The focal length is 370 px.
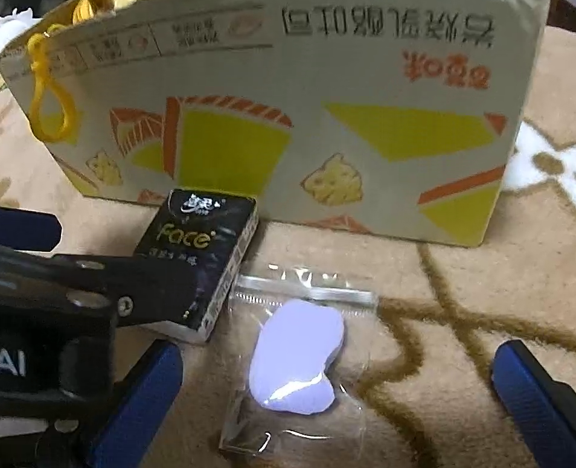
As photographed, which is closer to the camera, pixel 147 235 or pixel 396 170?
pixel 396 170

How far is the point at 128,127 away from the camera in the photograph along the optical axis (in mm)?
149

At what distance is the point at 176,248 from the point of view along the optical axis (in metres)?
0.149

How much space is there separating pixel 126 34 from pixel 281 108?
0.062m

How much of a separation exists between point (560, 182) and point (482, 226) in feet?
0.231

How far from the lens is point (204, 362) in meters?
0.138

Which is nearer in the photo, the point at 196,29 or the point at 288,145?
the point at 196,29

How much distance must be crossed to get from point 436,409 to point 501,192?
0.108m

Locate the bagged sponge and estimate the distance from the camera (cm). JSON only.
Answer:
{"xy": [297, 357], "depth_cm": 11.8}

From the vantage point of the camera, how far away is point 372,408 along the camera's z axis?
0.114 meters

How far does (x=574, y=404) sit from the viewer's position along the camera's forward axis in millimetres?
60

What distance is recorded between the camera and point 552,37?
0.810 ft

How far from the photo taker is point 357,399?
11.8cm

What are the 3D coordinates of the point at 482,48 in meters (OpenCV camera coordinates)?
(0.048, -0.049, 0.078)

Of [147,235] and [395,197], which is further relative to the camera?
[147,235]

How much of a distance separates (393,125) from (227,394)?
0.110 m

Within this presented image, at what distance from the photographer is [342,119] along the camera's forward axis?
114 mm

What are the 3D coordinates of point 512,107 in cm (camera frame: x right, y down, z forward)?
(6.3, -3.7, 8.9)
